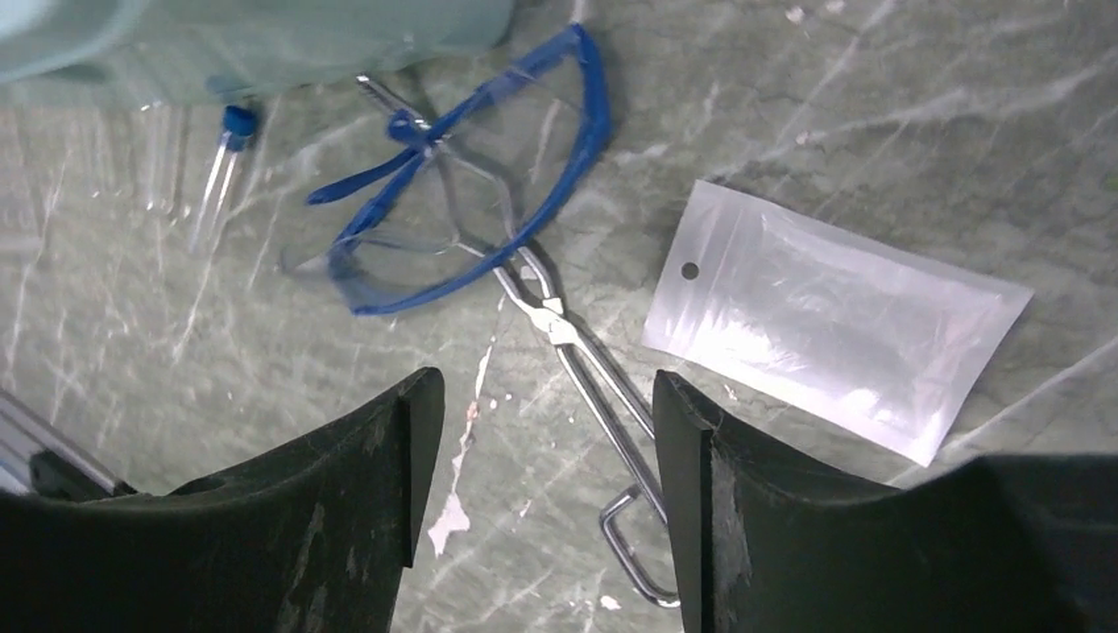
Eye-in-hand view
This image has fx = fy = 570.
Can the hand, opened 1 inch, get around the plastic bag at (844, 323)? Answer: no
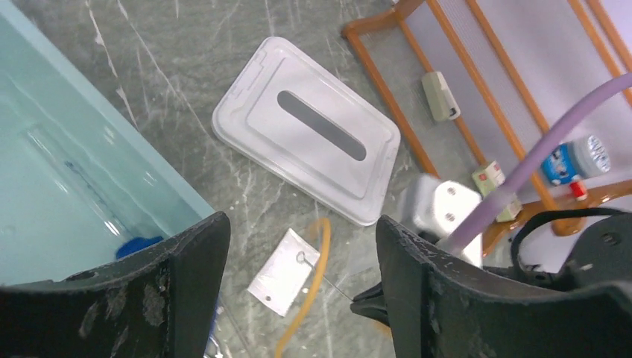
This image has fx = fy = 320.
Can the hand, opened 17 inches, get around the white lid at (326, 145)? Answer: yes
